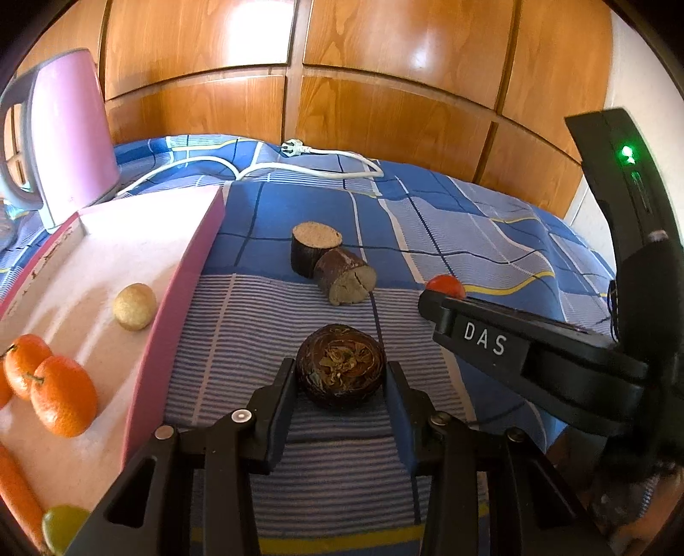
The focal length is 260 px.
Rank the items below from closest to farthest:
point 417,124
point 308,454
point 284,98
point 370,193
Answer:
point 308,454 → point 370,193 → point 284,98 → point 417,124

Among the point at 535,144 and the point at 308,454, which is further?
the point at 535,144

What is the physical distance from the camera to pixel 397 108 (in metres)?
0.351

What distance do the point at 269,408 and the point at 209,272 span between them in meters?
0.120

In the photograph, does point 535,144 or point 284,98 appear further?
point 535,144

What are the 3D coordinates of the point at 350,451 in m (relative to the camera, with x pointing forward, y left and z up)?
(0.098, -0.004, -0.065)

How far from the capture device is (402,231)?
0.243 meters

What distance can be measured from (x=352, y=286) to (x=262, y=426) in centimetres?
10.0

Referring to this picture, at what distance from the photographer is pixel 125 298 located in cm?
10.3

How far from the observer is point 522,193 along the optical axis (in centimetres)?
47.4

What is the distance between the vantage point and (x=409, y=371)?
0.133 metres

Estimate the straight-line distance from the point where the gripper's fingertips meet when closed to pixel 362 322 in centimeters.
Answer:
3.4

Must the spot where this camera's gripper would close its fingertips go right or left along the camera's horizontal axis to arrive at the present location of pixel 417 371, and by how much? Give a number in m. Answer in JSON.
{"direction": "right", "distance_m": 0.042}

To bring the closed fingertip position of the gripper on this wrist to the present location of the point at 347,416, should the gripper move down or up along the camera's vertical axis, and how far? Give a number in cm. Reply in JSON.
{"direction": "down", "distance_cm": 1.9}

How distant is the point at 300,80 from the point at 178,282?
389mm

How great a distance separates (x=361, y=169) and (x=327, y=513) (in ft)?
1.210

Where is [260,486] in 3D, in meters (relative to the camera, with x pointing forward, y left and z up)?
(0.080, 0.031, -0.074)

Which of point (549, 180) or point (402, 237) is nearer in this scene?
point (402, 237)

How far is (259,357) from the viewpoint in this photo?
126mm

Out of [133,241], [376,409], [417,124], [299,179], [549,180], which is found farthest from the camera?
[549,180]

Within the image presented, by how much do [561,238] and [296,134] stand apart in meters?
0.515

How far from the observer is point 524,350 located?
5.2 cm

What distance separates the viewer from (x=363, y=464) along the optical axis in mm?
94

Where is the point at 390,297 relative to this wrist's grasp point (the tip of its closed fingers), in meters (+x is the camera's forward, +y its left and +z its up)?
(0.045, -0.034, 0.035)

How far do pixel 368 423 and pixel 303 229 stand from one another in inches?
5.03

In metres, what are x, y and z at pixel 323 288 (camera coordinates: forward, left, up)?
(0.156, 0.010, 0.006)

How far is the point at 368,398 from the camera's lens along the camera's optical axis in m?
0.106
